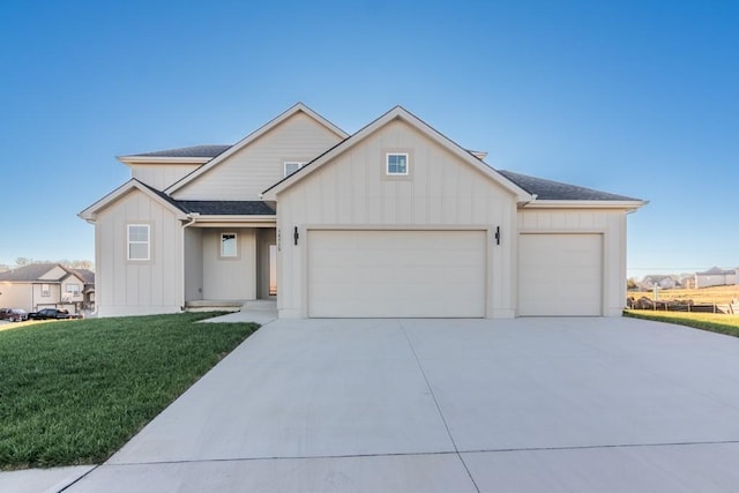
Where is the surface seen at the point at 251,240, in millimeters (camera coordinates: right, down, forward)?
(-4204, -205, 11945)

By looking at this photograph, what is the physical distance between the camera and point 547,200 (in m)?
9.18

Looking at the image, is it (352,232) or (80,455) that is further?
(352,232)

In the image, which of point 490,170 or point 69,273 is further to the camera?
point 69,273

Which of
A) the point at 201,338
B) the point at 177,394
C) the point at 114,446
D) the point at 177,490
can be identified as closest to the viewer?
the point at 177,490

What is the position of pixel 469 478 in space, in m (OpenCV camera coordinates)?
(0.71, 1.65, 2.40)

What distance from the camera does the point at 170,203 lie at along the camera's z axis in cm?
1037

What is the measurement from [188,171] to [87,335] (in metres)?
9.00

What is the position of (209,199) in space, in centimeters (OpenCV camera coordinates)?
(-588, -174, 1238)

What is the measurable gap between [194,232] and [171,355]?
22.7 feet

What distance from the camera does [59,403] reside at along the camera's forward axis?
347cm

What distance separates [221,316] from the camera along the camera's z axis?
9.42 meters

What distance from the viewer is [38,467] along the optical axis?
248 cm

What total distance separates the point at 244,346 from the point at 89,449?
3460 millimetres

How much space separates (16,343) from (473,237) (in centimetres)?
995

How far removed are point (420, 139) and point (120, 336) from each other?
26.3ft

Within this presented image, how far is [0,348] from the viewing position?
19.6ft

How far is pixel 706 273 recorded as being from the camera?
5459 centimetres

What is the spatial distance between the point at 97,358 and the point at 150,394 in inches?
85.6

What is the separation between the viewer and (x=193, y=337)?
6.37 m

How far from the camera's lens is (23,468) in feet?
8.09

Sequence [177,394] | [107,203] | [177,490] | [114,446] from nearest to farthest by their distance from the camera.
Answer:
[177,490], [114,446], [177,394], [107,203]

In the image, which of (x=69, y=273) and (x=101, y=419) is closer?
(x=101, y=419)
